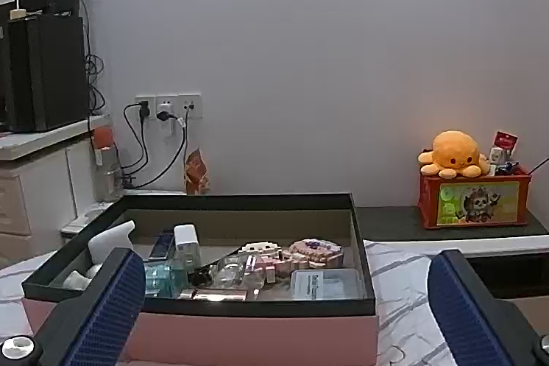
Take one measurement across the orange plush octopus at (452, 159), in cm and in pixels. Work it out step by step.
Actual size: about 13.6 cm
Edges: (451, 130), (454, 177)
Size in the image = sqrt((454 - 451)^2 + (177 - 130)^2) = 47 px
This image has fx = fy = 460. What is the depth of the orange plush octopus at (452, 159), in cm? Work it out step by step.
Depth = focal length * actual size / size in the image = 460 * 13.6 / 47 = 133.1 cm
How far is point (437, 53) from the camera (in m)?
1.383
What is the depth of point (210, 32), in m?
1.473
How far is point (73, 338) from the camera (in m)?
0.076
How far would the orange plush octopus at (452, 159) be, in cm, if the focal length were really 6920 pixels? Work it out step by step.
Depth = focal length * actual size / size in the image = 6920 * 13.6 / 47 = 2002.4 cm
